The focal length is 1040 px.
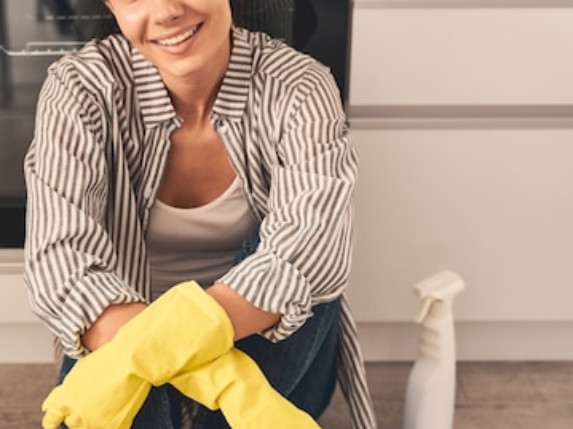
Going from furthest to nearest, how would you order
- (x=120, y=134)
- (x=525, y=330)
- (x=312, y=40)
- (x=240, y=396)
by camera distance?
(x=525, y=330) > (x=312, y=40) > (x=120, y=134) > (x=240, y=396)

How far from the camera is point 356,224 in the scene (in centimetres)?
178

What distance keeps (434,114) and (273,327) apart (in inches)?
22.9

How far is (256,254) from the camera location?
1289mm

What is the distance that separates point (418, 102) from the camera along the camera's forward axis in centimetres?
170

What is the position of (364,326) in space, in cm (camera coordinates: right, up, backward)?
(14, -20, -192)

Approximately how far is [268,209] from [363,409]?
0.36 metres

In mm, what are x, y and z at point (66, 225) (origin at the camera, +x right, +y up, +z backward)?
(-269, -14, -1255)

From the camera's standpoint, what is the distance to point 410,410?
169cm

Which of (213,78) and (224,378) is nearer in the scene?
(224,378)

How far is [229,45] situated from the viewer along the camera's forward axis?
56.0 inches

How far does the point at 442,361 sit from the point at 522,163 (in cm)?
36

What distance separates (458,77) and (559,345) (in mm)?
592

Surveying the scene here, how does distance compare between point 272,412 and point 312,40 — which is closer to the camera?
point 272,412

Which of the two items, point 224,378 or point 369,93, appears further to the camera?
point 369,93

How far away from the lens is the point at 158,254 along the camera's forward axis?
4.99 ft

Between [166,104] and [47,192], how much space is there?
0.22m

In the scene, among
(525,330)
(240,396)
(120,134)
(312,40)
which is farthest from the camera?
(525,330)

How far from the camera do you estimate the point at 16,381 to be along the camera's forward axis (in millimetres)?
1862

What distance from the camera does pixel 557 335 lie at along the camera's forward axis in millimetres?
1968

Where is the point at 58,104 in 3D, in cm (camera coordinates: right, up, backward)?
(-30, 14, -133)

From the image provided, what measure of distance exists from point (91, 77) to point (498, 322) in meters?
0.95

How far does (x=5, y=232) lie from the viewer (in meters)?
1.74
